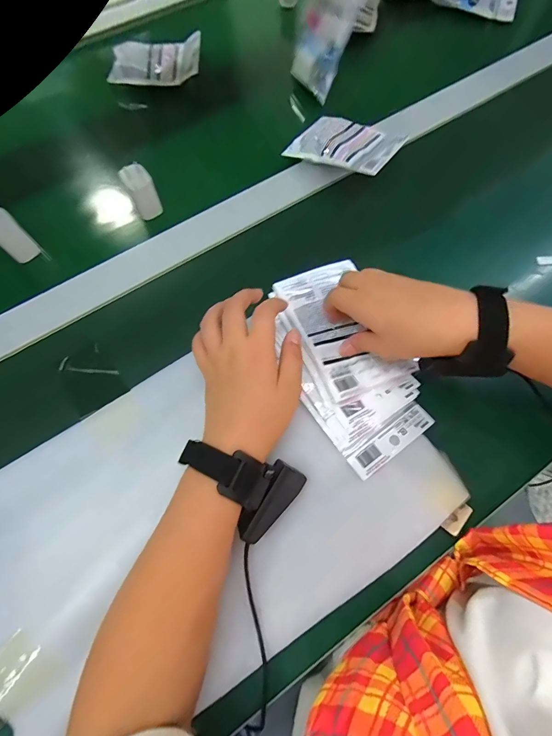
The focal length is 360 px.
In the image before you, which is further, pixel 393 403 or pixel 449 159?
pixel 449 159

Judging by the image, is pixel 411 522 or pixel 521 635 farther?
pixel 411 522

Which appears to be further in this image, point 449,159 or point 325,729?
point 449,159

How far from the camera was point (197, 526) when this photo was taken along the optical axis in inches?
11.49

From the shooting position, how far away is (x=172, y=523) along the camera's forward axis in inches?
11.23

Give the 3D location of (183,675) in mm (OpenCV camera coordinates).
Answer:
(-65, 216, 253)

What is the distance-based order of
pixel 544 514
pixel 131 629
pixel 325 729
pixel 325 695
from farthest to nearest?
pixel 544 514 > pixel 131 629 > pixel 325 695 > pixel 325 729

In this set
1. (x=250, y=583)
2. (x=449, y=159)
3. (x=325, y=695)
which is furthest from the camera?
(x=449, y=159)

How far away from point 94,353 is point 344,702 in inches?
14.28

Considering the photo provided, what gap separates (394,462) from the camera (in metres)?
0.330

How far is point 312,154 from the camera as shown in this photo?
45.0 centimetres

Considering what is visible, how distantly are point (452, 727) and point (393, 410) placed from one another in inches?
8.76

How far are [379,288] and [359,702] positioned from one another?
0.288m

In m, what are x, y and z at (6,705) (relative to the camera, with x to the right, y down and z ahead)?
(-0.203, 0.254, 0.271)

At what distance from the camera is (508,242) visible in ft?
2.169

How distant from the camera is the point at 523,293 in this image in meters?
0.495

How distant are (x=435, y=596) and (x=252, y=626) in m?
0.155

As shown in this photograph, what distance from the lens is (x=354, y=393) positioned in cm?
34.9

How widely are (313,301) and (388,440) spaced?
16.6 cm

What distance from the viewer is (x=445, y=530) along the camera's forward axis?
329mm

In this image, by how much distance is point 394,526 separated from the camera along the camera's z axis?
0.313 m

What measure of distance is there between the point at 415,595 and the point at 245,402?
214 millimetres

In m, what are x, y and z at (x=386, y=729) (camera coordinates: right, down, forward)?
(0.058, 0.188, 0.188)
